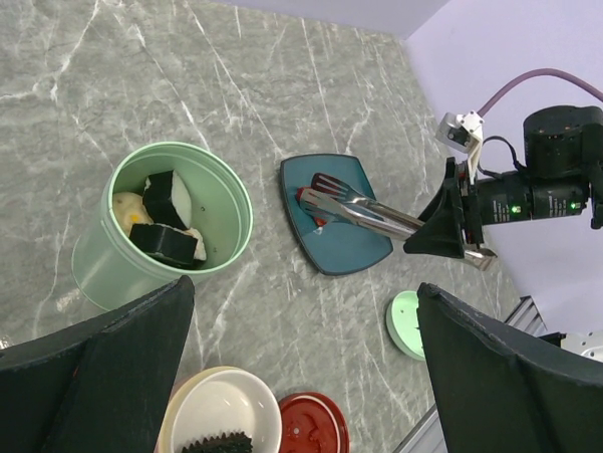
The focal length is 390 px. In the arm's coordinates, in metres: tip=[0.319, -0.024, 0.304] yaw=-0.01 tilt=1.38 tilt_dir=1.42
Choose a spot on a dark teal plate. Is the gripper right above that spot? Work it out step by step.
Dark teal plate: at (342, 248)
Going straight down, the gripper lands at: (124, 371)
Offset right in the picture ~ 0.255 m
Offset up in the picture ~ 0.196 m
Picture right, in the arm's axes = (cos(yaw), sin(yaw)) = (cos(-0.01), sin(-0.01)) = (1.000, -0.010)
Picture up, in the arm's axes = (-sin(yaw), cos(yaw)) = (0.010, 1.000)
Move = offset right * picture right + offset up * picture up = 0.255 * (1.000, -0.010) + 0.196 * (0.010, 1.000) = (0.257, 0.193) m
Target = tip + move = (0.319, -0.024) + (0.257, 0.193) = (0.576, 0.169) m
Length of the move = sqrt(0.257**2 + 0.193**2) = 0.321 m
Lined up (within 0.02 m)? 0.321 >= 0.02, so no
